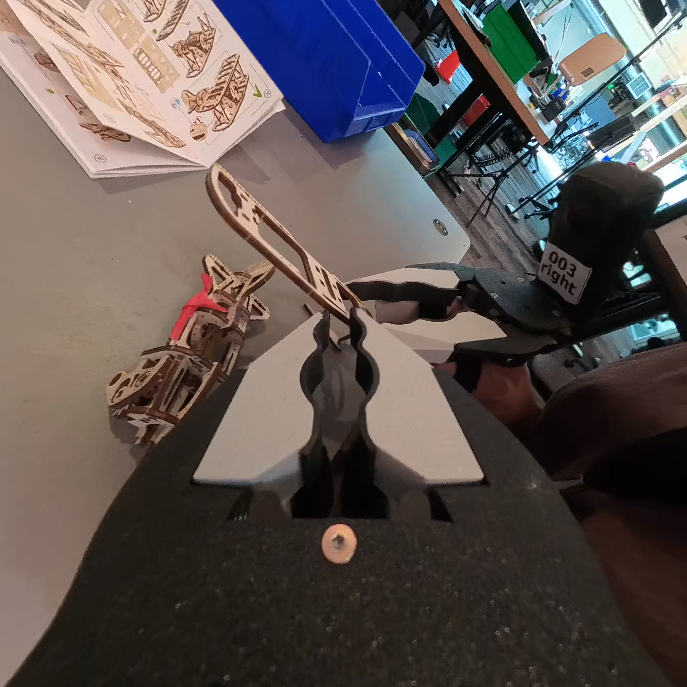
the blue bin at (327, 63) camera range: 12.5 inches
depth to pixel (592, 24): 137.4 inches
pixel (643, 298) range from camera: 17.7 inches
the open instruction booklet at (149, 74) z-depth: 9.7 inches
the flat wooden wing panel at (256, 223)-pixel (236, 167) closer to camera: the flat wooden wing panel at (256, 223)
camera-to-pixel (494, 288) distance: 8.2 inches
viewer distance to pixel (285, 164): 12.6 inches
